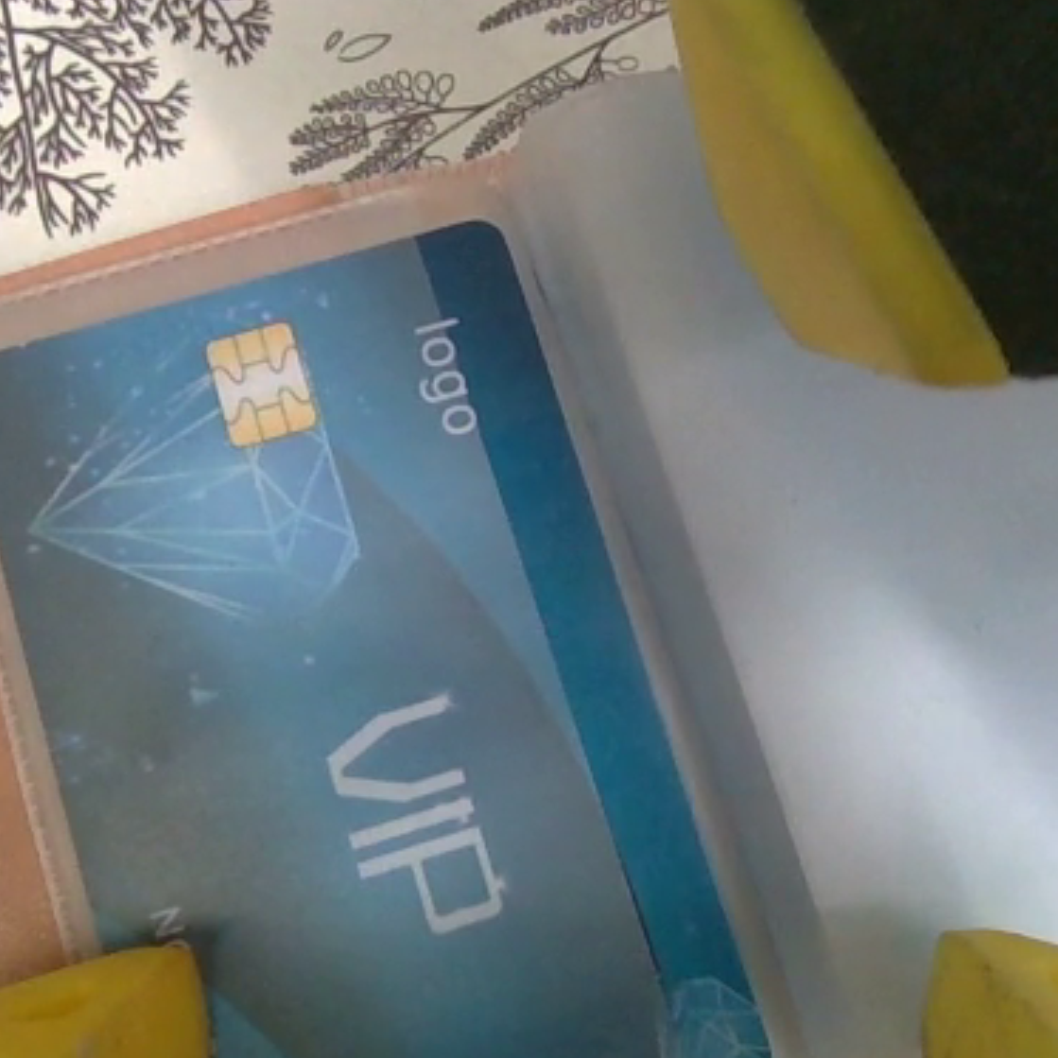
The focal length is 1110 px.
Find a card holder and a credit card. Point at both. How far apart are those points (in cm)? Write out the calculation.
Card holder: at (602, 208), depth ≈ 10.6 cm
Credit card: at (355, 733), depth ≈ 10.0 cm
Gap across the image ≈ 5.5 cm
Depth gap = 10.6 − 10.0 = 0.6 cm
Straight-line distance = √(gap across the image² + depth gap²) = √(5.5² + 0.6²) = 5.5 cm
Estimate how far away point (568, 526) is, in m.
0.105
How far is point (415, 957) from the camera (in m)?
0.098
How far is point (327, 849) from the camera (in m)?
0.099
